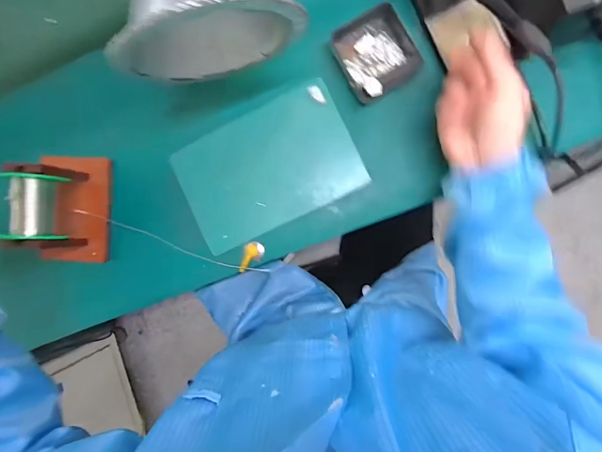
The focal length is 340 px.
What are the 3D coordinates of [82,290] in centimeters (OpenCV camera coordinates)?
(-29.9, 8.8, 44.9)

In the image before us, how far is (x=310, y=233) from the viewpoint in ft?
1.455

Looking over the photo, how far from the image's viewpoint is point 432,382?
0.312m

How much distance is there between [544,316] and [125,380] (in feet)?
4.089

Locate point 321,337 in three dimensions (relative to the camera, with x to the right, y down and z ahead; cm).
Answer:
(2.1, 12.2, 37.6)

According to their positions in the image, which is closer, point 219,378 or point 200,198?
point 219,378

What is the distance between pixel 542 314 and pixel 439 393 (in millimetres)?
135

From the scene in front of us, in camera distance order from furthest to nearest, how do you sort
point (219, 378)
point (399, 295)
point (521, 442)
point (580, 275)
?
point (580, 275) → point (399, 295) → point (219, 378) → point (521, 442)

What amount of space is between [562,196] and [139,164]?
3.932 ft

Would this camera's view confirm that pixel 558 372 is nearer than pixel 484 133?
Yes

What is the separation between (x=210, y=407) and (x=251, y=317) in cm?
26.1

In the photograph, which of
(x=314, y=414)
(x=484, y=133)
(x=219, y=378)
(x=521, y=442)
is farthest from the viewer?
(x=219, y=378)

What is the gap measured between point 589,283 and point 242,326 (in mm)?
1097

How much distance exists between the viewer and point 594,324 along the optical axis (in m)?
1.089

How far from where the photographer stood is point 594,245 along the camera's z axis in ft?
3.521

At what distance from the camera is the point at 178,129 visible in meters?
0.480

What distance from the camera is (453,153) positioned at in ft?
1.168

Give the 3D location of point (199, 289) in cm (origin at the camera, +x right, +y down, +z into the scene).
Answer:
(-20.1, 12.4, 66.0)

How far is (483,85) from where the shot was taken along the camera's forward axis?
0.322 meters

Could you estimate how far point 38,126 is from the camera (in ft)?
1.668

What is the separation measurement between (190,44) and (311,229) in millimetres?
245

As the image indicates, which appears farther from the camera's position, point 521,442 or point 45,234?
point 45,234

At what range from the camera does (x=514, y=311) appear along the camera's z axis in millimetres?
346
